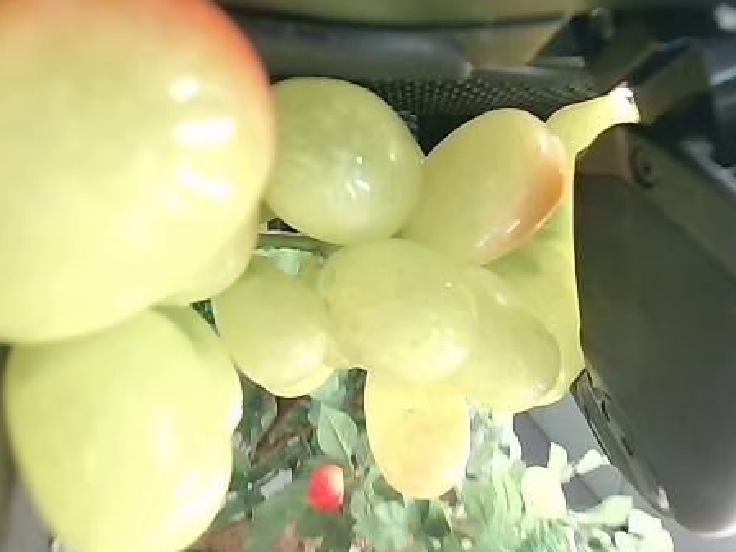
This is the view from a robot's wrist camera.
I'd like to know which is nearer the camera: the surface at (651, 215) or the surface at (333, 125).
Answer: surface at (651, 215)
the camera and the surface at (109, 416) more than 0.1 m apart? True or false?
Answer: false
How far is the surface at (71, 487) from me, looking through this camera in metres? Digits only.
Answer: 0.068
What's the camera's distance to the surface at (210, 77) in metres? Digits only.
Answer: 0.058
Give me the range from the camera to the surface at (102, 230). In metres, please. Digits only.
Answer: 0.062
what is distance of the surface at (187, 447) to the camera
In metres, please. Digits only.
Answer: 0.070
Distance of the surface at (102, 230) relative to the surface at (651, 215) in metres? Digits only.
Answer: 0.066
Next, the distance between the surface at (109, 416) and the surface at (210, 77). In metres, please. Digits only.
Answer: 0.044
